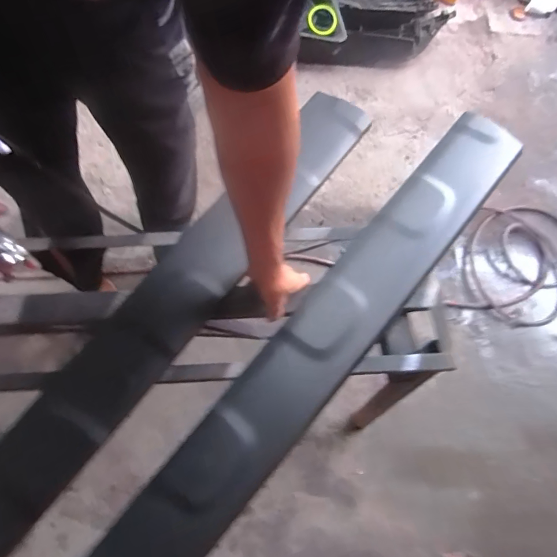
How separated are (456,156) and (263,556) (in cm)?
98.4

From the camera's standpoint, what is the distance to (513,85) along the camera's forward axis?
1513 millimetres

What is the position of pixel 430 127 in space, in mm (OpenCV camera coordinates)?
(518, -523, 1442)

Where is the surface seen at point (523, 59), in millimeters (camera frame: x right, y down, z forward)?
(883, -799, 1553)

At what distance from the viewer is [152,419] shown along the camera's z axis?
3.433ft

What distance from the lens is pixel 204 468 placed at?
55.8 cm

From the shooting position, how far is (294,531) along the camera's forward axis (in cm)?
94.3

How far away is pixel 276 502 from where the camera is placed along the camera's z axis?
98.3cm

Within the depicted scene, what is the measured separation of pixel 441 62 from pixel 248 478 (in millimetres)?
1662

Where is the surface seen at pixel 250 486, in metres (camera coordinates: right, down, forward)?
(-0.041, 0.284, 0.539)

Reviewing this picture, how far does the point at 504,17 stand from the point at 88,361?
76.34 inches

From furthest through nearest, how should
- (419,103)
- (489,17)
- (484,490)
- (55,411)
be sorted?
(489,17) → (419,103) → (484,490) → (55,411)

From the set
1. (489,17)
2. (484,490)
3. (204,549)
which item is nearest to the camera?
(204,549)

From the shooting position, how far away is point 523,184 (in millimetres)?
1393

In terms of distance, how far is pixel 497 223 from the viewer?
53.43 inches

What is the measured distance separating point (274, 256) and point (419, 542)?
0.886 metres

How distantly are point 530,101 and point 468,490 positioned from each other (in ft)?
4.235

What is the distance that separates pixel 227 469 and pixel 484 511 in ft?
2.799

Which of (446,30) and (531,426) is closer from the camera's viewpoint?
(531,426)

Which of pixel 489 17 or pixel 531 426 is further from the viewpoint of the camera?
pixel 489 17

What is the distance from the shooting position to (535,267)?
132.7 cm

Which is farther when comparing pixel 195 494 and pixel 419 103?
pixel 419 103

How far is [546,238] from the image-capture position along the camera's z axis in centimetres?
136.6
